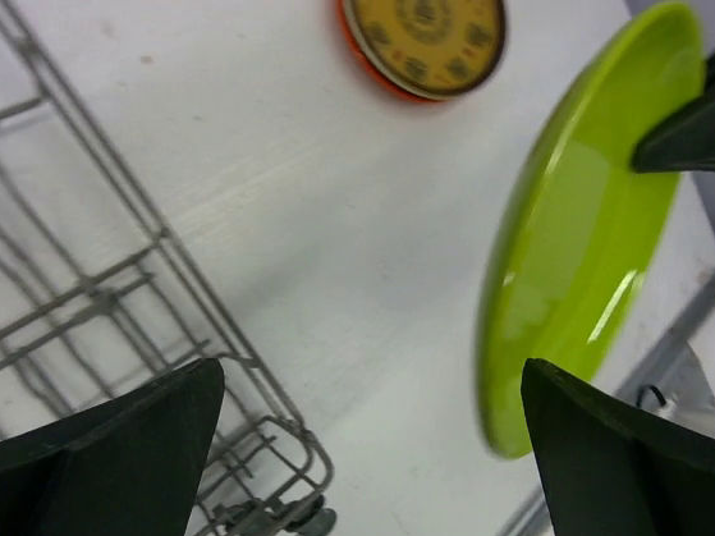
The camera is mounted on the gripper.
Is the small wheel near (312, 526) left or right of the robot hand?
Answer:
left
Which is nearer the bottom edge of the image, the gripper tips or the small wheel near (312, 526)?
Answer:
The small wheel near (312, 526)
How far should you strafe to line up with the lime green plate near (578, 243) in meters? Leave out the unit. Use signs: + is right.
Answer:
+0.082
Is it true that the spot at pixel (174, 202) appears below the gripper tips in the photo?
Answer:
No
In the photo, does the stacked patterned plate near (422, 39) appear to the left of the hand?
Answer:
No
